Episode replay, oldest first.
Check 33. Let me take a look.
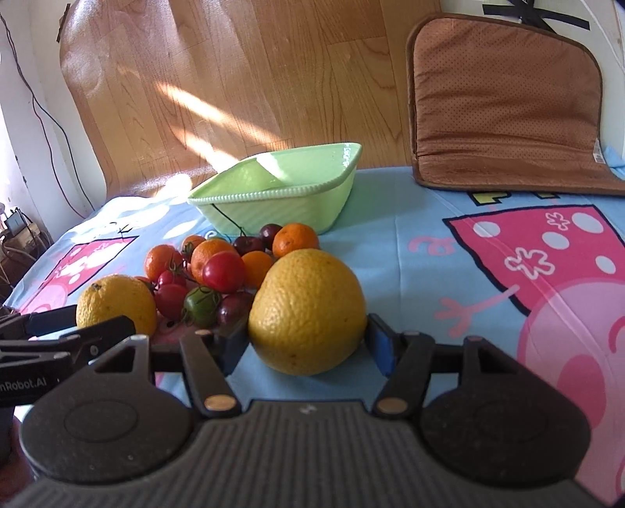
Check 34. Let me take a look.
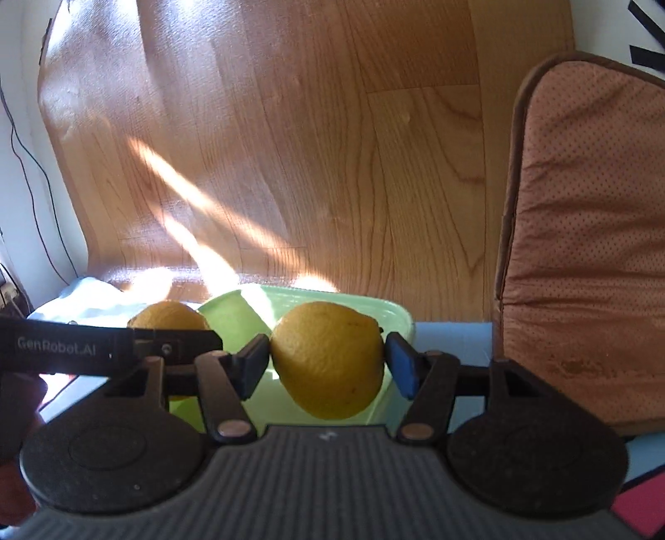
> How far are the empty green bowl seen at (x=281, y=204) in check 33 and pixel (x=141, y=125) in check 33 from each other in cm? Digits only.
45.8
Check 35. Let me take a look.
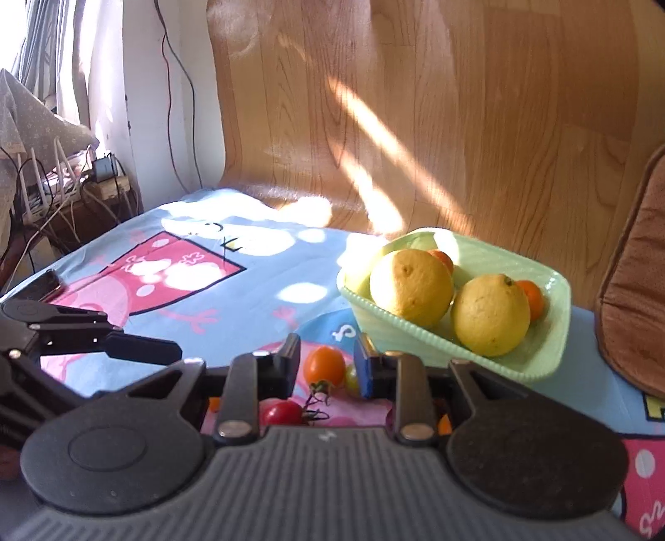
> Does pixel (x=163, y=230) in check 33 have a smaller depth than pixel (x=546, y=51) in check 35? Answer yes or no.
No
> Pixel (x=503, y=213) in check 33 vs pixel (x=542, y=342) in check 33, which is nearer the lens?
pixel (x=542, y=342) in check 33
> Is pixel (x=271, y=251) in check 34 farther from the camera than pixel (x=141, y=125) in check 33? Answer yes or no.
No
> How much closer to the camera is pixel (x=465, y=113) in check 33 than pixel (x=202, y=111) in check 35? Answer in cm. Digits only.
23.7
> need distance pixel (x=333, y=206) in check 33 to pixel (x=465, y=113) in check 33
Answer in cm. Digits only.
28.5
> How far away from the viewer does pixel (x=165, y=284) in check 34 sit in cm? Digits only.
40.9
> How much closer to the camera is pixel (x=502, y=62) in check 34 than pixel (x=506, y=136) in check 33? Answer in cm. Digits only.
18.8
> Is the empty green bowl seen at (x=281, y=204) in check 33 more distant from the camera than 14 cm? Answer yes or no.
Yes
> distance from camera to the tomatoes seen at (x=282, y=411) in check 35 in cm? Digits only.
16.6
